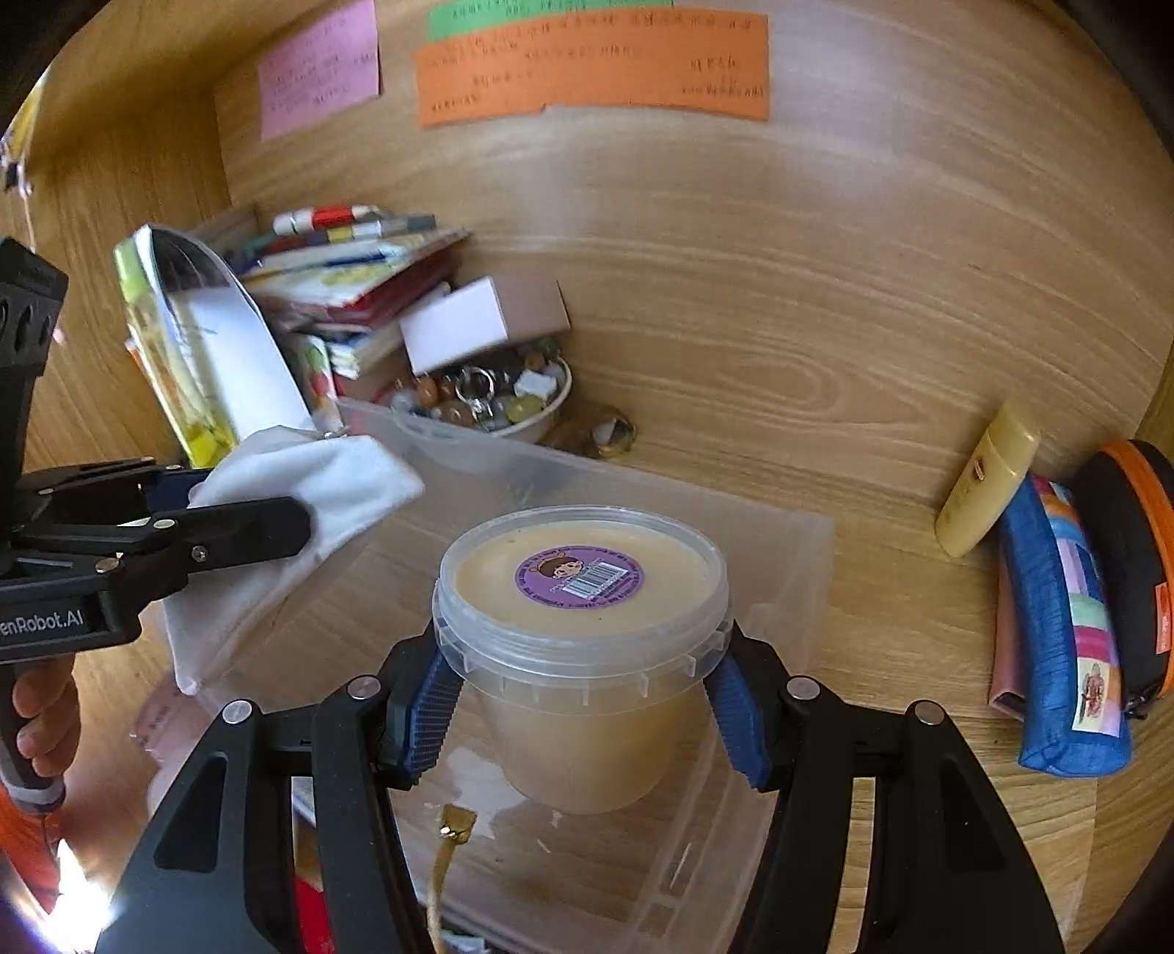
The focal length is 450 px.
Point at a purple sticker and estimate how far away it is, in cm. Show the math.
Position in the image: (569, 577)
Endpoints: (515, 577), (643, 577)
Size in pixels = 643 - 515 = 128 px
True size ≈ 2.7 cm
Distance from the camera = focal length · true size / size in pixels = 450 · 2.7 / 128 = 9.5 cm
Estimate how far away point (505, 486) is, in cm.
21.4
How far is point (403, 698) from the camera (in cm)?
7.1
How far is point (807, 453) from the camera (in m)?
0.271
